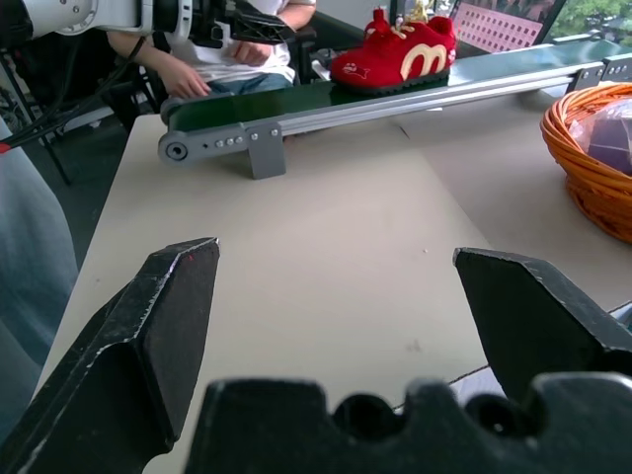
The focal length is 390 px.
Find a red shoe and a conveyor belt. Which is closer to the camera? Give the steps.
Red shoe: pixel (413, 54), depth ≈ 43.2 cm
Conveyor belt: pixel (220, 125), depth ≈ 38.8 cm
Depths: 38.8 < 43.2
Answer: conveyor belt
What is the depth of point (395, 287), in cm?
30.2
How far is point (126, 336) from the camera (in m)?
0.058
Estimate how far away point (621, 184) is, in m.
0.297
